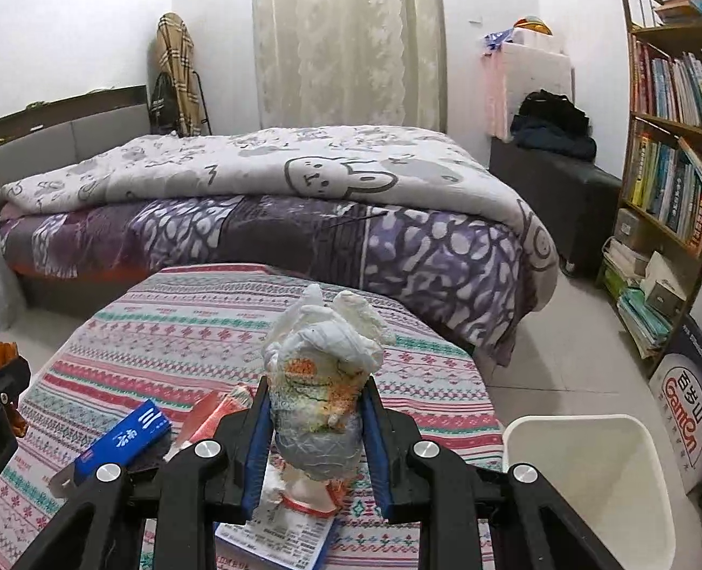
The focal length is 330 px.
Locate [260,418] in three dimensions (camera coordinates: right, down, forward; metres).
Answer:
(-0.026, 0.040, 0.091)

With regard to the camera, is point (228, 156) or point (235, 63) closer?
point (228, 156)

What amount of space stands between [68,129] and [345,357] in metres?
2.19

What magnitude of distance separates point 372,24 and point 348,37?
21.2 centimetres

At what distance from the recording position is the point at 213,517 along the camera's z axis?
0.06 meters

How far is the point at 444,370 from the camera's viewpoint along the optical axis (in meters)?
0.37

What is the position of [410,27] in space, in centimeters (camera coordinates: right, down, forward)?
(47.7, -186.9, 185.3)

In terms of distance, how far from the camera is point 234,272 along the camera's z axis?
547 mm

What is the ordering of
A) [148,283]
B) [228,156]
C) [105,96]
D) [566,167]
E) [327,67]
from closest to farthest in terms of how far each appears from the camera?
[148,283], [228,156], [566,167], [105,96], [327,67]

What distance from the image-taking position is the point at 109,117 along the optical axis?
153.5 centimetres

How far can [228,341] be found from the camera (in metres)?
0.39

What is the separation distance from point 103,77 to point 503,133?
2.60 meters

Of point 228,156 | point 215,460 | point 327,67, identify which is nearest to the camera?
point 215,460

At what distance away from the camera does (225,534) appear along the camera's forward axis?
0.609 feet

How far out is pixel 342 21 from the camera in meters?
1.90

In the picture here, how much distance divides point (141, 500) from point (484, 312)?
0.49m

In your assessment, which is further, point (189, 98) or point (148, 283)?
point (189, 98)

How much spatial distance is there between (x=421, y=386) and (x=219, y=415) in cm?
21.6

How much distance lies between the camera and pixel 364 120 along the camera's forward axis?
7.534 ft

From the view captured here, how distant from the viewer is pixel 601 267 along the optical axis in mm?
978

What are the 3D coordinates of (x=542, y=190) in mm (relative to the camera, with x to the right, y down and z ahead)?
(864, -429, 1274)

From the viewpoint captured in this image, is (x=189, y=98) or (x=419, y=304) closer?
(x=419, y=304)

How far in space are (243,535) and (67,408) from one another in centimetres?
28.7
